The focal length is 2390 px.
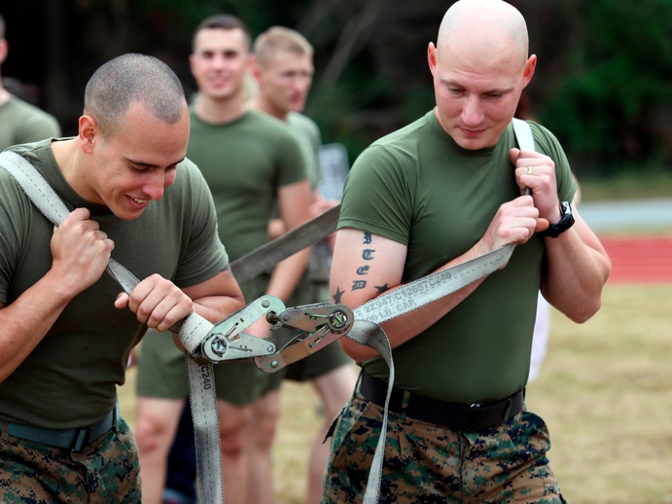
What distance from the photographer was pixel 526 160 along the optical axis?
6808 millimetres

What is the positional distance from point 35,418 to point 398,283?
1.11 meters

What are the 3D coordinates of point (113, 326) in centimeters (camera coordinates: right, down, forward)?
(-62, 21, 666)

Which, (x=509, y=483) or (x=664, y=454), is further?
(x=664, y=454)

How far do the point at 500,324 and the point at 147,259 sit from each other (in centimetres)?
112

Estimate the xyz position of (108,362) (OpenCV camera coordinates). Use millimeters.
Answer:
(-644, 313, 6758)

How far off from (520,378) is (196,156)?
4663 mm

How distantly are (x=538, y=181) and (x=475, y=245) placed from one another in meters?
0.28

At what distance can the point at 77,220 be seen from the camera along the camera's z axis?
6.13 meters

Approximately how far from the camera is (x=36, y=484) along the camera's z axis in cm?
650

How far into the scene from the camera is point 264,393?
12.5 m

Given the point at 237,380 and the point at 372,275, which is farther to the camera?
the point at 237,380

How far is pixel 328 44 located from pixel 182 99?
61230 millimetres

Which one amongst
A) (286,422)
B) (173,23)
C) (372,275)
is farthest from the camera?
(173,23)

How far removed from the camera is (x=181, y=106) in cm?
616

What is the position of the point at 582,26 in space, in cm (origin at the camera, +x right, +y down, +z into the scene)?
(683, -625, 6655)

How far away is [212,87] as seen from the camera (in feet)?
38.9

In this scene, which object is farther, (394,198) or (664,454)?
(664,454)

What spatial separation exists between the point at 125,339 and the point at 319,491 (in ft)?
19.6

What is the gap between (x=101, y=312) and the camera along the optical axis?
257 inches

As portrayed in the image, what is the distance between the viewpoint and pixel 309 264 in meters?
13.1

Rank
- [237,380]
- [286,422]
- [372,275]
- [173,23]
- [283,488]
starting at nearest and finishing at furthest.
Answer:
[372,275] < [237,380] < [283,488] < [286,422] < [173,23]

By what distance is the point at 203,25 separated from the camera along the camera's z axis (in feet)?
42.4
